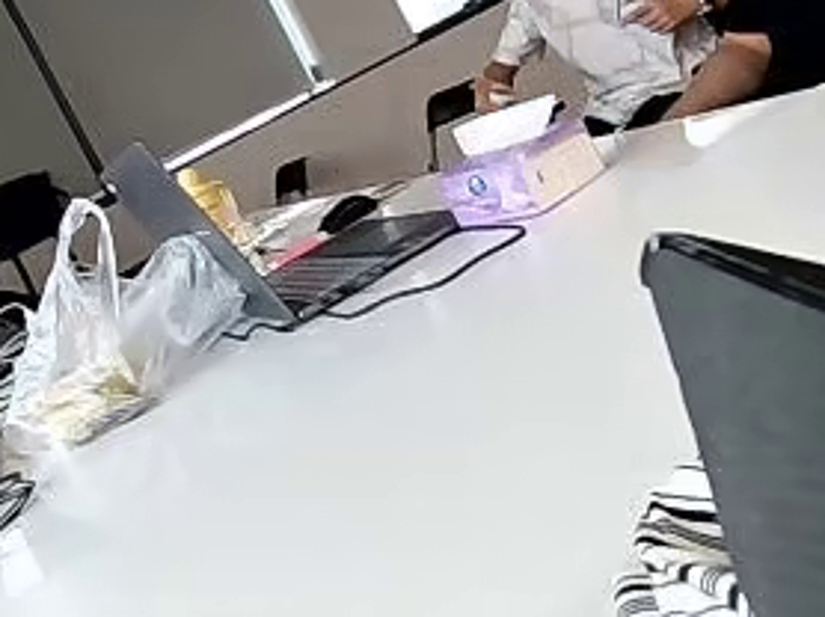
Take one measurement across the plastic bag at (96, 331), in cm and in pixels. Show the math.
Actual span ≈ 16.2 cm
Edges: (35, 311), (184, 361)
Span in pixels = sqrt((184 - 35)^2 + (361 - 311)^2) = 157 px
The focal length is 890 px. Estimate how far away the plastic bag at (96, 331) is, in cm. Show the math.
Distance from the camera = focal length * actual span / span in pixels = 890 * 16.2 / 157 = 91.8 cm
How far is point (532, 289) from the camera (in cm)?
66.6
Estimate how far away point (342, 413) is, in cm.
62.1
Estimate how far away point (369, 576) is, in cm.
40.4
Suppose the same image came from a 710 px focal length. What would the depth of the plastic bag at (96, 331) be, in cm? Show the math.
Distance from the camera = focal length * actual span / span in pixels = 710 * 16.2 / 157 = 73.3 cm
